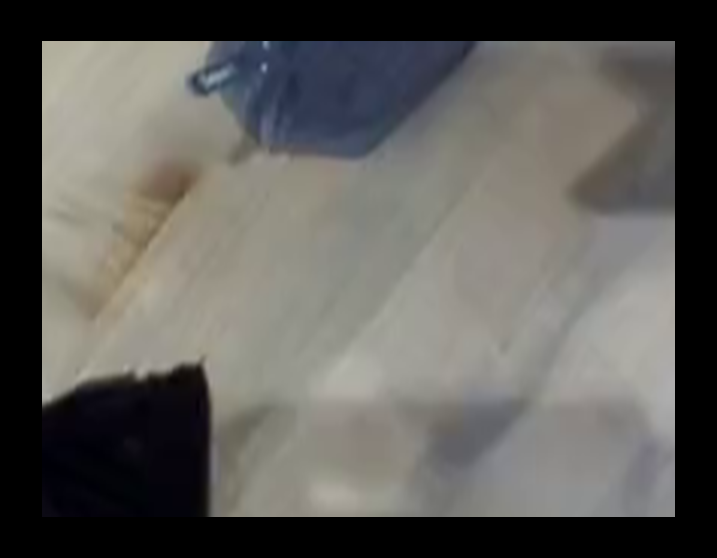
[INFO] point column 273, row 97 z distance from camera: 39.5 cm
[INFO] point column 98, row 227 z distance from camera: 44.6 cm
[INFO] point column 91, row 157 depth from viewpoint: 45.1 cm
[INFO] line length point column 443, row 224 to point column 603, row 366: 8.2 cm
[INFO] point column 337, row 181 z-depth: 44.9 cm
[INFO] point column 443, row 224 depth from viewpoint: 44.6 cm
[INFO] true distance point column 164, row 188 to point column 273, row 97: 7.8 cm
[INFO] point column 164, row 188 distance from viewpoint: 44.9 cm
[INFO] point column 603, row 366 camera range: 43.6 cm
